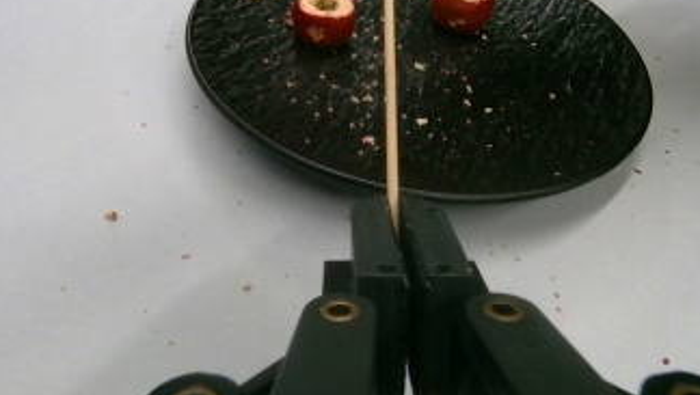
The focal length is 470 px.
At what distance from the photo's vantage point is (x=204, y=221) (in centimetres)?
16.5

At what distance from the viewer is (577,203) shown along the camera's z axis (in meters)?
0.187

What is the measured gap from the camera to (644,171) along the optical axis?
0.203 meters

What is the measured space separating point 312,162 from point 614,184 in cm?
13.0

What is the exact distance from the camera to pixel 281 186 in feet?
0.586

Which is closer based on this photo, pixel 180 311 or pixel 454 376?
pixel 454 376

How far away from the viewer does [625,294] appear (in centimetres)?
16.1

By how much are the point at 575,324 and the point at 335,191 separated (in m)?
0.094

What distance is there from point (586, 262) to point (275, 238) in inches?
4.40

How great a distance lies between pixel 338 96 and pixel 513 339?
0.501ft

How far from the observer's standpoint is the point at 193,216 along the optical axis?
0.542 ft

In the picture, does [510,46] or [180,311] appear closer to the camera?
[180,311]

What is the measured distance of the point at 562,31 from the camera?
0.243m

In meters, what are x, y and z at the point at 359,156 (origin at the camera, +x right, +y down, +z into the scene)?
(0.003, -0.015, 0.168)

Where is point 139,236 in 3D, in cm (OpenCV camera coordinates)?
(-7.2, 1.3, 15.8)

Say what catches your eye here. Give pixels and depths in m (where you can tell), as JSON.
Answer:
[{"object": "plate", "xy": [536, 113], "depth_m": 0.203}, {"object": "skewer", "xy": [389, 80]}]

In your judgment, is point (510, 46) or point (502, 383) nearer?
point (502, 383)

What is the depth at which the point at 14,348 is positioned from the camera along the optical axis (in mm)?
130
